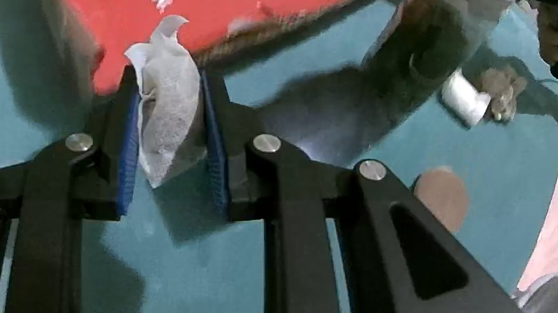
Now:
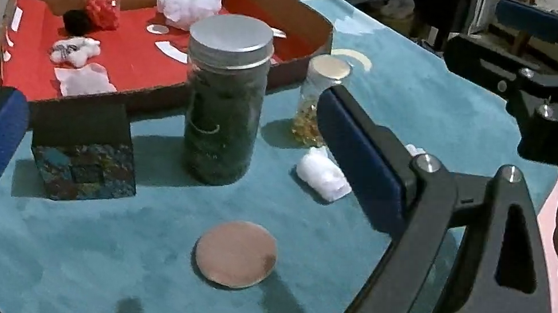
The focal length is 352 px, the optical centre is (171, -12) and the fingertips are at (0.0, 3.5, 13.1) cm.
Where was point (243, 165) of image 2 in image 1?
[420, 100]
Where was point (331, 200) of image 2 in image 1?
[473, 123]
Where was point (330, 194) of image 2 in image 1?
[471, 118]
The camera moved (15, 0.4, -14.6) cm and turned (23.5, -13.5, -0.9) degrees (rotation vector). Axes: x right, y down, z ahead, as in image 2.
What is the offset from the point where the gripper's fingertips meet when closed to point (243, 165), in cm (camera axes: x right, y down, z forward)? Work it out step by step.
Same point in image 1: (420, 100)
Lens distortion: too large to triangulate
Estimated depth ≈ 24.6 cm
Right of the camera ≈ 5.6 cm
Down from the camera ≈ 13.8 cm
Offset = (right, down, depth) - fingertips = (5.6, 13.8, 24.6) - (0.0, 3.5, 13.1) = (5.6, 10.3, 11.5) cm
Between the fingers? no
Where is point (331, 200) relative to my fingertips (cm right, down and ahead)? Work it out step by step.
Same point in image 1: (473, 123)
Lens distortion: too large to triangulate
Estimated depth ≈ 21.5 cm
Right of the camera ≈ 12.4 cm
Down from the camera ≈ 16.4 cm
Offset = (right, down, depth) - fingertips = (12.4, 16.4, 21.5) - (0.0, 3.5, 13.1) = (12.4, 12.9, 8.4) cm
Between the fingers? no
